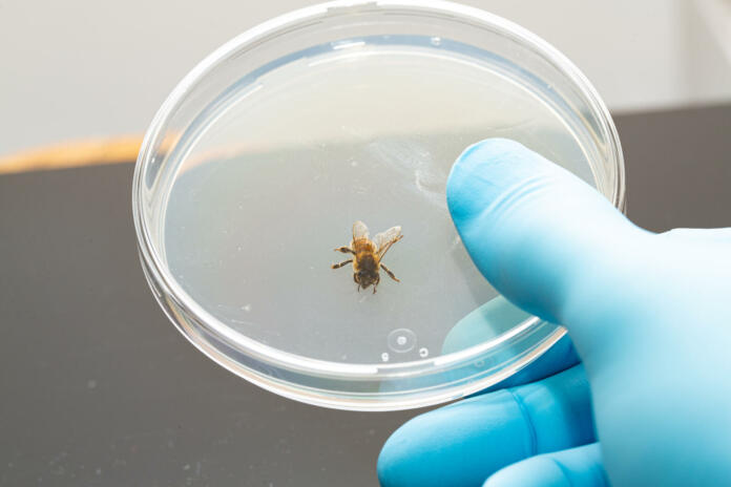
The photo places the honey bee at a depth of 204 mm.
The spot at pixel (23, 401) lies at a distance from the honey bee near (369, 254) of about 82 mm.
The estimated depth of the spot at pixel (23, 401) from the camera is 232 mm.
